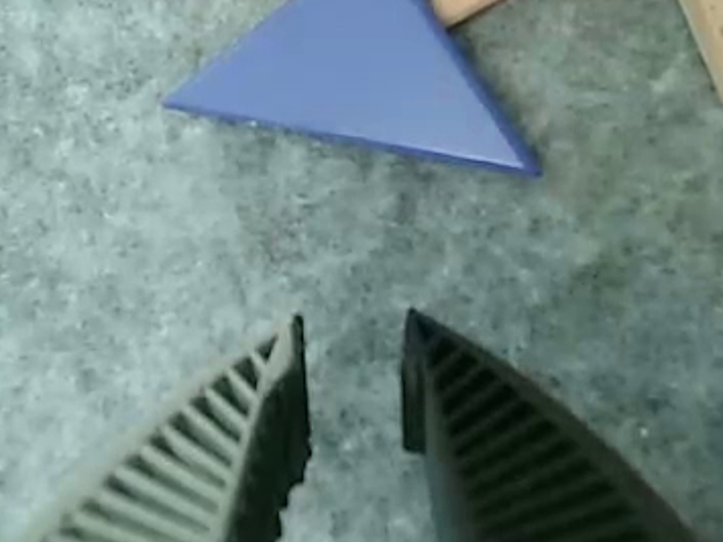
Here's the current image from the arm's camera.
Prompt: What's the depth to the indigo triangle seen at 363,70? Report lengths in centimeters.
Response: about 15.2 centimeters

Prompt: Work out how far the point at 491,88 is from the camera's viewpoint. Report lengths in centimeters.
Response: about 15.8 centimeters

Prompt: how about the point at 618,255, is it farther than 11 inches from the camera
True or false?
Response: false

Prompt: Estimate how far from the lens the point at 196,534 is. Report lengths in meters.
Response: about 0.090 meters

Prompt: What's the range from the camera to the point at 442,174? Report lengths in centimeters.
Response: about 15.8 centimeters

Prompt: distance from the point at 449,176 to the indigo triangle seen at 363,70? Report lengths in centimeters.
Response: about 2.3 centimeters

